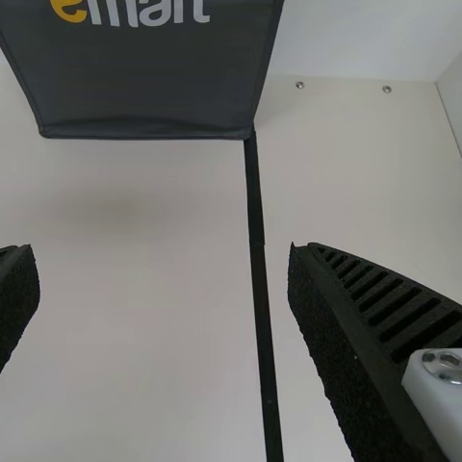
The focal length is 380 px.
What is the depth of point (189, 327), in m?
0.425
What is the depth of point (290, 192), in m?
0.506
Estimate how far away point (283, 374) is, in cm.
40.8
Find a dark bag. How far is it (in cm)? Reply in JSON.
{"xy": [139, 69], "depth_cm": 41.7}
